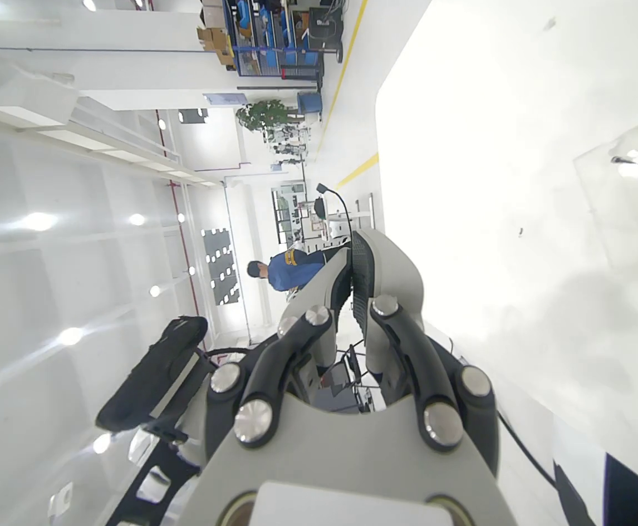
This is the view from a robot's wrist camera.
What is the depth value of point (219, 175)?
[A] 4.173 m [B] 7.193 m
[B] 7.193 m
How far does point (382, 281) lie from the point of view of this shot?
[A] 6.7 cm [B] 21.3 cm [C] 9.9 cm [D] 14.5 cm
[C] 9.9 cm
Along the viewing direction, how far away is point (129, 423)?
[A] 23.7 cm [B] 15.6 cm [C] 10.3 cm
[B] 15.6 cm
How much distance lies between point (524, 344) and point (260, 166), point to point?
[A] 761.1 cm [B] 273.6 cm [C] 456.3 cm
[A] 761.1 cm
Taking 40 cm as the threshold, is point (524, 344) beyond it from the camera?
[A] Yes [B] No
[B] No
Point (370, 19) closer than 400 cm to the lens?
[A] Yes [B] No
[A] Yes
